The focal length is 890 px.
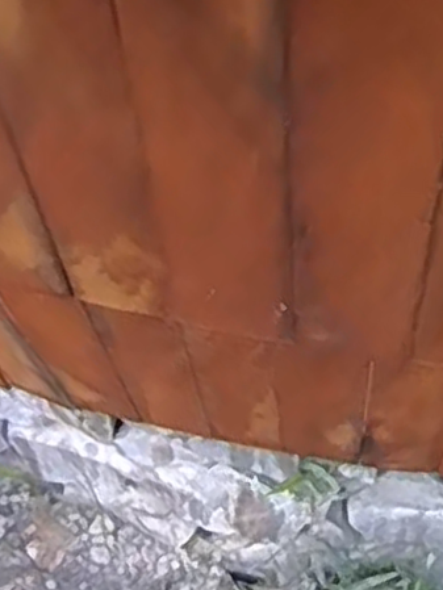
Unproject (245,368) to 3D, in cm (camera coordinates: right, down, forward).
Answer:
(2.0, 6.3, 75.7)

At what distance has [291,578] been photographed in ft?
3.69

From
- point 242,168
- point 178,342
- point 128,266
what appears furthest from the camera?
point 178,342

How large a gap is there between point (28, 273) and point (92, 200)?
0.12m

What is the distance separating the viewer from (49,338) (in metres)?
0.81

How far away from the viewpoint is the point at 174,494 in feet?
3.67

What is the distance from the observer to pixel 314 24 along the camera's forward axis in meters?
0.40

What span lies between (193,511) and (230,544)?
0.311 ft

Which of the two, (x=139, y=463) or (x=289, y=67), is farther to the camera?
(x=139, y=463)

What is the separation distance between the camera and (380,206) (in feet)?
1.56

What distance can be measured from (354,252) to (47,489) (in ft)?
2.80

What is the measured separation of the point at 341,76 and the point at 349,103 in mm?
16

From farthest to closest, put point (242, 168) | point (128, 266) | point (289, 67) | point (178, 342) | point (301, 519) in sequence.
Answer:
point (301, 519), point (178, 342), point (128, 266), point (242, 168), point (289, 67)

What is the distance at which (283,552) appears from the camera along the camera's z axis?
1.12m

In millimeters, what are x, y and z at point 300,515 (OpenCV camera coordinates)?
(94, 264, 1049)

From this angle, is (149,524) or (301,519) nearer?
(301,519)

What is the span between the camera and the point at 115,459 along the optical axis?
1.10 metres

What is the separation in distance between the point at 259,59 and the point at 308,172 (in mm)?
73

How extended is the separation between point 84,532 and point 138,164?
32.50 inches

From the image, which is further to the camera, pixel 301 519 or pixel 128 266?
pixel 301 519

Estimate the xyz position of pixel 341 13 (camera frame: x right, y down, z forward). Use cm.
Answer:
(5.1, -11.9, 38.8)

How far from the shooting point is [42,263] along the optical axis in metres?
0.62

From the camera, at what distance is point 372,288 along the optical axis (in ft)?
1.77
